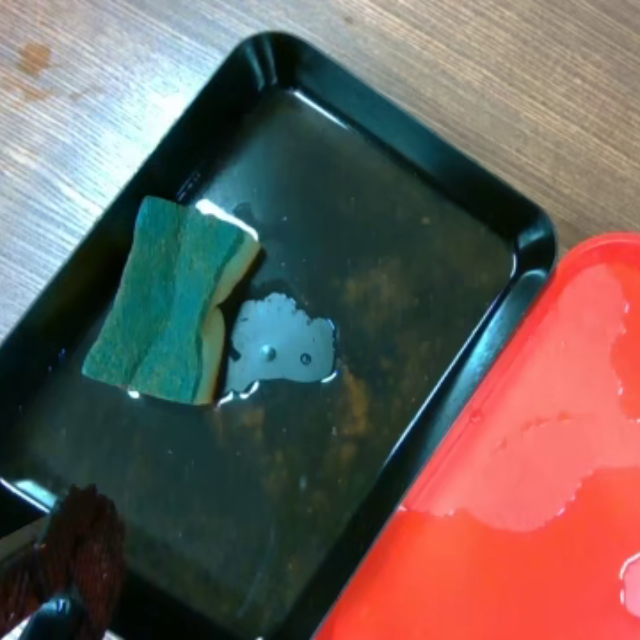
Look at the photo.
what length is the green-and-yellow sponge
Tip to tip, the green-and-yellow sponge measures about 91 millimeters.
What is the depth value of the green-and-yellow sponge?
The green-and-yellow sponge has a depth from the camera of 272 millimeters.
